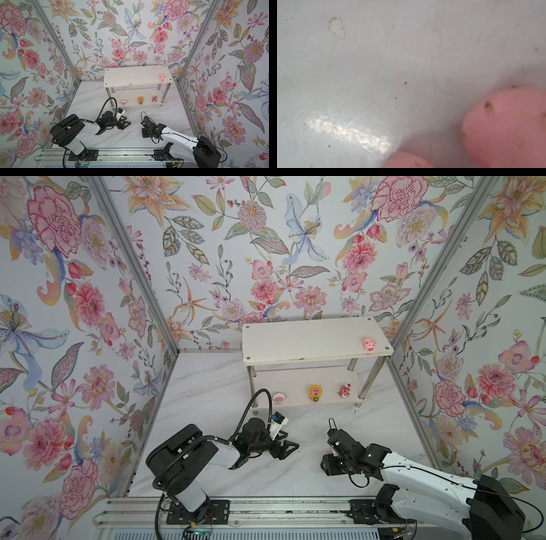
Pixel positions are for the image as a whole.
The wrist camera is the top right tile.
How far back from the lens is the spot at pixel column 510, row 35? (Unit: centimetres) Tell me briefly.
About 9 cm.
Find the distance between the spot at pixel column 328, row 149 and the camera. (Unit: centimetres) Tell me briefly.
Approximately 11 cm.
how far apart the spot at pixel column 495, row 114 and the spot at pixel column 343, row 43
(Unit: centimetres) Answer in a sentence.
They're about 7 cm apart.
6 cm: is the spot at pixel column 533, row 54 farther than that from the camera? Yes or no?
Yes
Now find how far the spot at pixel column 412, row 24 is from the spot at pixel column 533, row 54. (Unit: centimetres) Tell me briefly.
Approximately 5 cm.
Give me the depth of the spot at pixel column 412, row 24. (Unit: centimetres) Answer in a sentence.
I'd estimate 10 cm.
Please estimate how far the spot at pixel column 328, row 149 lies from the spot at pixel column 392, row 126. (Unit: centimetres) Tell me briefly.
Best guess: 4 cm.
